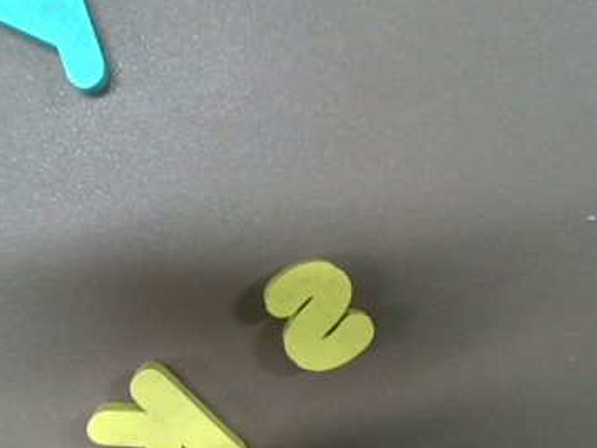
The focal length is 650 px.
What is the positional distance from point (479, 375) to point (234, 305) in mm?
62

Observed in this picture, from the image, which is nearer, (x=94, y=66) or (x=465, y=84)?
(x=94, y=66)

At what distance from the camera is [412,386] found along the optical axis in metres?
0.16

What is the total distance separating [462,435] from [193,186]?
0.291ft

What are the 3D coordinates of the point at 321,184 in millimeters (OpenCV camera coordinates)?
(5, -9, 152)

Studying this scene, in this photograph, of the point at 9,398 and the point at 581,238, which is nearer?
the point at 9,398

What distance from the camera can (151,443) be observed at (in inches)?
5.56

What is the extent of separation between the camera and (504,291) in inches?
6.33

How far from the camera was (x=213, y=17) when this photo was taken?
146mm

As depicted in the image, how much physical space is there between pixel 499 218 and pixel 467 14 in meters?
0.05

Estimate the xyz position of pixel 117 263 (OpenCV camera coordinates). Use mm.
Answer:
(-41, 9, 144)

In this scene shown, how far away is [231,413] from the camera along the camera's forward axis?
0.15 m

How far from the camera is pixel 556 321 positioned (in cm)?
16.3

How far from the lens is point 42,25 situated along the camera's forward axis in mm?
133

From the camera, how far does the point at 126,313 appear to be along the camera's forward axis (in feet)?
0.47

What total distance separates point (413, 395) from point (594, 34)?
95 millimetres

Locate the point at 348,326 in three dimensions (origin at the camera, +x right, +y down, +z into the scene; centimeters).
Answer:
(1.1, 2.3, 14.7)

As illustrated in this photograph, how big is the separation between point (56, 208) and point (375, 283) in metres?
0.08

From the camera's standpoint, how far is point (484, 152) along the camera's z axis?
15.8 centimetres

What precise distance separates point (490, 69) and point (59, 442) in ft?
0.43
